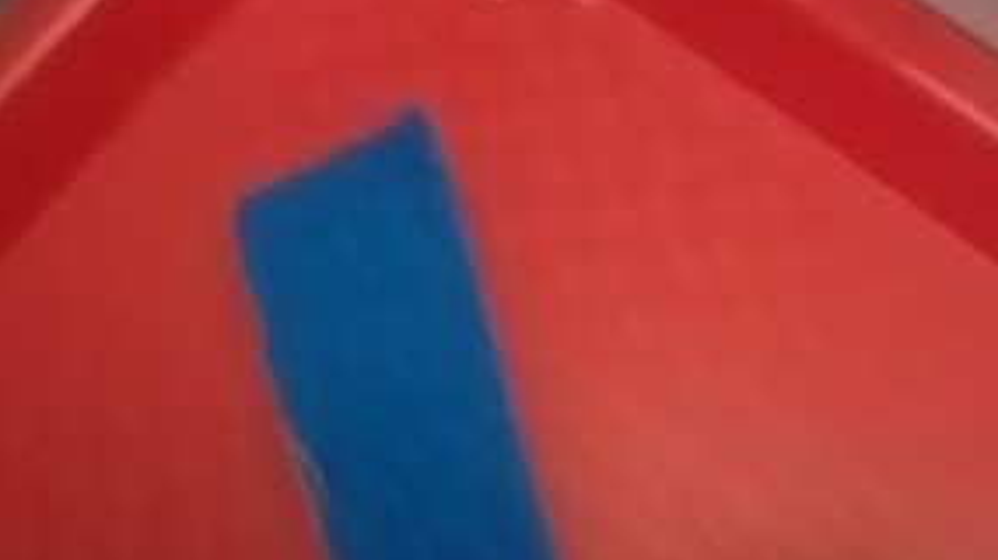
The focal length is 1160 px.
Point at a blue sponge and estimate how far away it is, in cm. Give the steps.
Pixel: (351, 250)
Edge pixels: (300, 444), (506, 387)
Size in the image = √((506 - 300)² + (444 - 387)²) = 214 px
Real size ≈ 2.5 cm
Depth = focal length · real size / size in the image = 1160 · 2.5 / 214 = 13.6 cm
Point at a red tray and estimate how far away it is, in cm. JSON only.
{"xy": [873, 344], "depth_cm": 15.9}
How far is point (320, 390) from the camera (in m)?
0.136
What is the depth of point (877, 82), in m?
0.158
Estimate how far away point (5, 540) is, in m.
0.149
